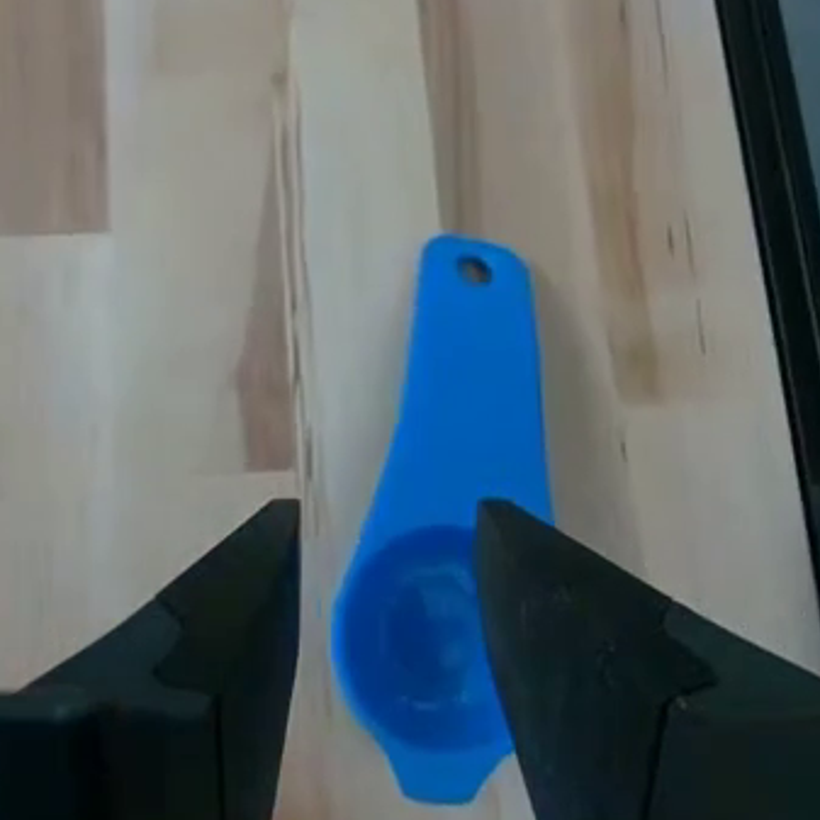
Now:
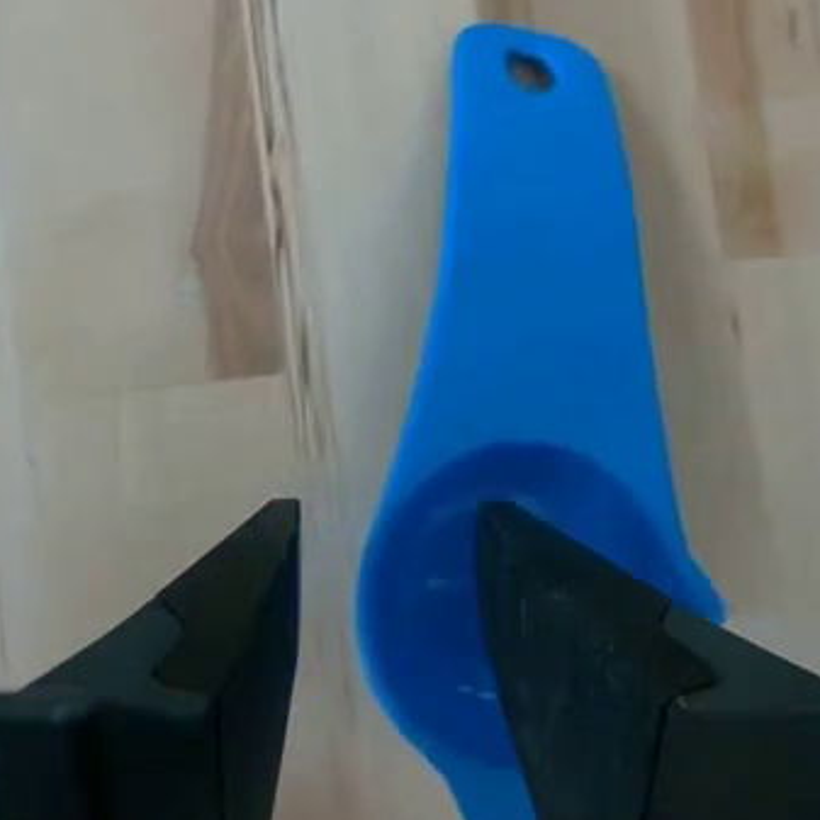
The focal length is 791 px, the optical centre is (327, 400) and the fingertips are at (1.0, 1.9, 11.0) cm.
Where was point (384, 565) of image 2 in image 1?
[354, 609]
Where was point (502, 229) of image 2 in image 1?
[447, 378]
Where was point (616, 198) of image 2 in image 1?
[529, 361]
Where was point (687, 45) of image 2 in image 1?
[592, 252]
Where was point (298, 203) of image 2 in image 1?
[309, 350]
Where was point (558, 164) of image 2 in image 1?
[489, 335]
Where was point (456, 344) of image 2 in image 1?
[410, 455]
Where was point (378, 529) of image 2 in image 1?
[349, 582]
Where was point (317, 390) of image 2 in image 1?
[316, 483]
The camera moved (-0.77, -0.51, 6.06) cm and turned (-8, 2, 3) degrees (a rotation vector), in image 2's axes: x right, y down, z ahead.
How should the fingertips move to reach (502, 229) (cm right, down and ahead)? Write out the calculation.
In image 1: (447, 378)
Lens distortion: small
Corrected for the turn = (447, 378) rotated by (8, -2, -3) degrees = (416, 261)
Shift in x = 416 - 502 = -86 px
Pixels from centre = 416 - 327 = 89 px
Depth = (focal length · move right - pixels from centre · move ahead) / shift = (791 · (-0.77) - 89 · 6.06) / (-86) = (-609.07 - 539.34) / (-86) = -1148.41 / (-86) = 13.4 cm
Right of the camera = (x - centre x) · depth / focal length = (502 - 327) · 13.4 / 791 = 3.0 cm
Down from the camera = (y - centre y) · depth / focal length = (229 - 400) · 13.4 / 791 = -2.9 cm
From the fingertips = (right, down, depth) - fingertips = (3.0, -2.9, 13.4) - (1.0, 1.9, 11.0) = (2.0, -4.8, 2.4) cm
If I closed now, would that point be between the fingertips? no
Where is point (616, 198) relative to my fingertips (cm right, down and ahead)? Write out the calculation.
In image 1: (529, 361)
Lens distortion: small
Corrected for the turn = (529, 361) rotated by (8, -2, -3) degrees = (498, 240)
Shift in x = 498 - 616 = -118 px
Pixels from centre = 498 - 327 = 171 px
Depth = (focal length · move right - pixels from centre · move ahead) / shift = (791 · (-0.77) - 171 · 6.06) / (-118) = (-609.07 - 1036.26) / (-118) = -1645.33 / (-118) = 13.9 cm
Right of the camera = (x - centre x) · depth / focal length = (616 - 327) · 13.9 / 791 = 5.1 cm
Down from the camera = (y - centre y) · depth / focal length = (198 - 400) · 13.9 / 791 = -3.5 cm
From the fingertips = (right, down, depth) - fingertips = (5.1, -3.5, 13.9) - (1.0, 1.9, 11.0) = (4.1, -5.4, 2.9) cm
If I closed now, would that point be between the fingertips? no
